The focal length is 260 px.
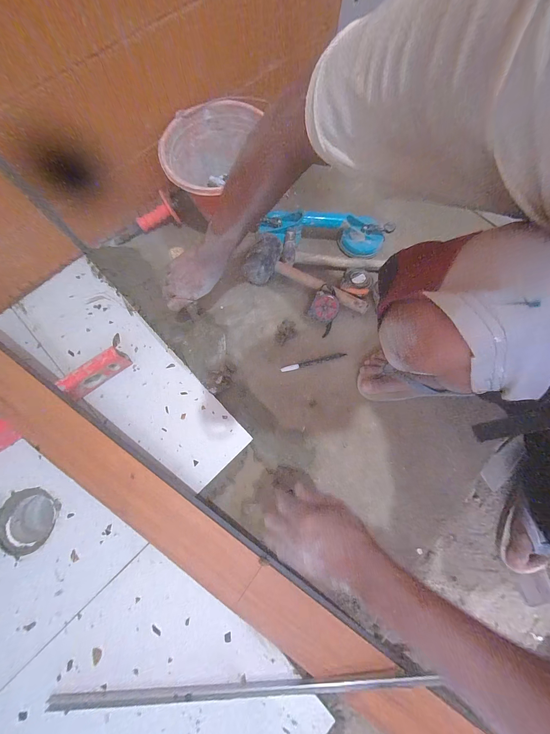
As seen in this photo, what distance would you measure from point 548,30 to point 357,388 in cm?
50.1

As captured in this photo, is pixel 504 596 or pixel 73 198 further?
pixel 73 198

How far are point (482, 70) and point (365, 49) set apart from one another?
0.093 m

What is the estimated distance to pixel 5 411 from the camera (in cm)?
47.4

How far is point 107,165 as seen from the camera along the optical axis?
1.910 ft

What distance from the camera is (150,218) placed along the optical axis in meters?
0.658

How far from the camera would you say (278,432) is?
0.547m

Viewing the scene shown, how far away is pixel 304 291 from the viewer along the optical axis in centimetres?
64.0

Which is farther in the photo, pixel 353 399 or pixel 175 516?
pixel 353 399

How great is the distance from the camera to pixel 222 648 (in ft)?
1.432

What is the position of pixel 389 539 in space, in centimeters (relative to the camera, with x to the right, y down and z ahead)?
(21.5, 32.5, 49.5)

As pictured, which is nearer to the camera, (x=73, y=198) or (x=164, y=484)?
(x=164, y=484)

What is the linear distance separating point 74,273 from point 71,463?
1.458 feet

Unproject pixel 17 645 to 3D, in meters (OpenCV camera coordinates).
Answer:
(-0.425, 0.460, 0.435)

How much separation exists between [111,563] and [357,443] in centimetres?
51.1

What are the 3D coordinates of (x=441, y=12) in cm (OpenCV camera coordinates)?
(9.3, -19.8, 14.7)

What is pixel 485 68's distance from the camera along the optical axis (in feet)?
0.479

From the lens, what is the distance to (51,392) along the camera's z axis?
0.486m

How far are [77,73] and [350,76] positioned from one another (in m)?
0.515

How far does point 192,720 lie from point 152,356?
612 millimetres

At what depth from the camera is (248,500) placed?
0.516 metres

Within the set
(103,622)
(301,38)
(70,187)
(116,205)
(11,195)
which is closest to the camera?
(103,622)

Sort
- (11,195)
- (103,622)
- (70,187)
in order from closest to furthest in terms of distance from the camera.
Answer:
(103,622)
(11,195)
(70,187)
